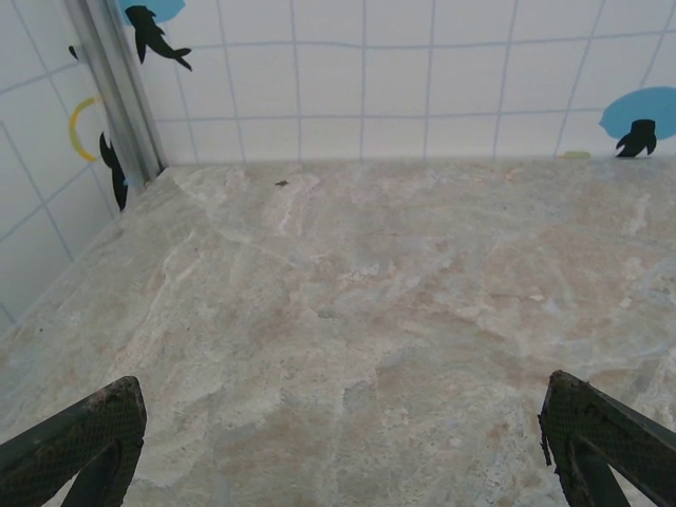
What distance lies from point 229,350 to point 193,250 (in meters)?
0.120

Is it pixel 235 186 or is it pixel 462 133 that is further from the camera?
pixel 462 133

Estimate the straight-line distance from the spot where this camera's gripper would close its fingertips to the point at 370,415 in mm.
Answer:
131

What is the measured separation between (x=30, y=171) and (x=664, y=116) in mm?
634

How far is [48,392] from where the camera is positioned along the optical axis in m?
0.240

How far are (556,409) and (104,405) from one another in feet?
0.308

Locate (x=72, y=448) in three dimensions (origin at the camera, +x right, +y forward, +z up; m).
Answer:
(-0.046, 0.071, -0.033)

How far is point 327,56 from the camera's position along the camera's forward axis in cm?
43.6

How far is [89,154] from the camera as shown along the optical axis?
436 mm

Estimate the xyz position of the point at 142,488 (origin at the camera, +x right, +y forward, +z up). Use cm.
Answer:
(-9.2, 19.3, -11.0)

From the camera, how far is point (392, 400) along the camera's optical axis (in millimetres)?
222

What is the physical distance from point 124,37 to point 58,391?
378 mm

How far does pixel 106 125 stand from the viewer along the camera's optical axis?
0.461m

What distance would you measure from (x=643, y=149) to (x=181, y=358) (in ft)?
1.720

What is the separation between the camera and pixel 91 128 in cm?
43.8

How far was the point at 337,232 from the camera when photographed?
13.84 inches

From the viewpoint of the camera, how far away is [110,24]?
421 mm

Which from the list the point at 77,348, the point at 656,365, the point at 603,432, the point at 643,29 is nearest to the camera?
the point at 603,432

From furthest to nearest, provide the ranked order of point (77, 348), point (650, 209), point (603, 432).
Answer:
point (650, 209) > point (77, 348) > point (603, 432)

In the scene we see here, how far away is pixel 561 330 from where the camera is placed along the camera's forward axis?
0.825 ft

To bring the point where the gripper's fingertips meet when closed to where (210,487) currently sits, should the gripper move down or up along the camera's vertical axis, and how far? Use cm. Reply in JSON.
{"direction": "down", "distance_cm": 7.5}

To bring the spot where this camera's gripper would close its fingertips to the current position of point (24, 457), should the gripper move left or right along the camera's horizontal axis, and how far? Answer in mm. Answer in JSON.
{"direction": "left", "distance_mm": 48}

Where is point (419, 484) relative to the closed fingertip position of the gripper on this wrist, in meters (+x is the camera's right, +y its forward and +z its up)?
(0.036, 0.091, -0.071)

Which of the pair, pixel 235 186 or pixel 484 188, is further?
pixel 235 186

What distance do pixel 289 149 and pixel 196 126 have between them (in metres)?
0.115

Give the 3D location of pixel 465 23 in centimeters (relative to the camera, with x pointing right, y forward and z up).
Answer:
(12.7, 40.6, 22.9)

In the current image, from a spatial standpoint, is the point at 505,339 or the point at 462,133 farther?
the point at 462,133
